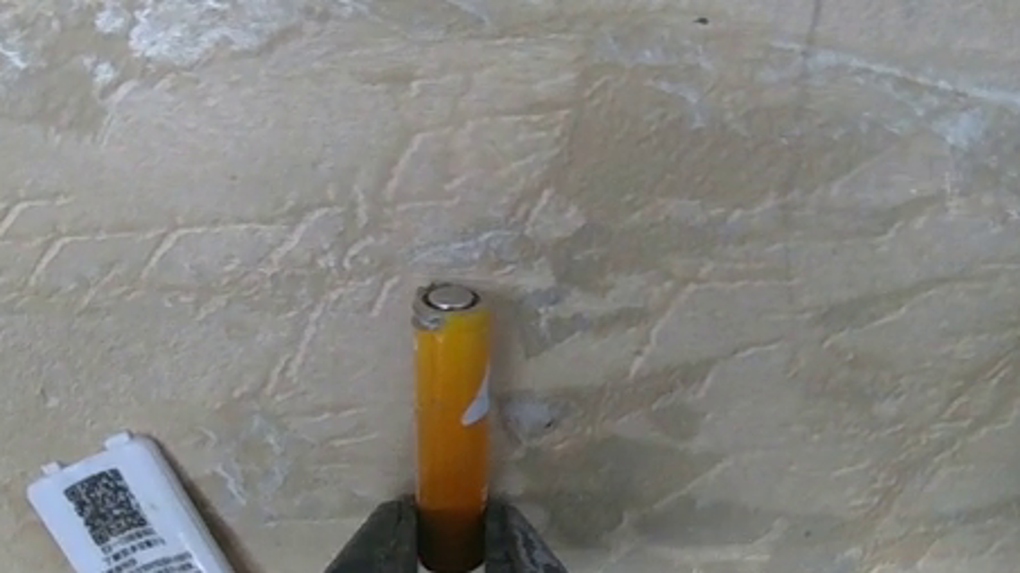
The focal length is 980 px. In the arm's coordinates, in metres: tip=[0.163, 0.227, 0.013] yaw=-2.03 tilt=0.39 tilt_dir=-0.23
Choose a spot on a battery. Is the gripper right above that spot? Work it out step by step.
Battery: pixel (447, 307)
Going straight down, the gripper lands at: (450, 529)
Error right in the picture ~ 0.000 m
Error up in the picture ~ 0.038 m
Picture right, in the arm's axes = (cos(yaw), sin(yaw)) = (cos(-2.03), sin(-2.03)) = (-0.443, -0.896)
Picture up, in the arm's axes = (-sin(yaw), cos(yaw)) = (0.896, -0.443)
Move = error right * picture right + error up * picture up = 0.000 * (-0.443, -0.896) + 0.038 * (0.896, -0.443) = (0.034, -0.017) m
New position = tip + move = (0.163, 0.227) + (0.034, -0.017) = (0.197, 0.210) m
Length of the move = sqrt(0.034**2 + (-0.017)**2) = 0.038 m
Lined up (within 0.02 m)? 0.038 >= 0.02, so no
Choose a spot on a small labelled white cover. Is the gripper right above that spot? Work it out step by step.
Small labelled white cover: pixel (116, 510)
Going straight down, the gripper lands at: (450, 529)
Error right in the picture ~ -0.052 m
Error up in the picture ~ 0.001 m
Picture right, in the arm's axes = (cos(yaw), sin(yaw)) = (cos(-2.03), sin(-2.03)) = (-0.443, -0.896)
Picture up, in the arm's axes = (-sin(yaw), cos(yaw)) = (0.896, -0.443)
Move = error right * picture right + error up * picture up = -0.052 * (-0.443, -0.896) + 0.001 * (0.896, -0.443) = (0.024, 0.046) m
New position = tip + move = (0.163, 0.227) + (0.024, 0.046) = (0.187, 0.273) m
Length of the move = sqrt(0.024**2 + 0.046**2) = 0.052 m
Lined up (within 0.02 m)? 0.052 >= 0.02, so no
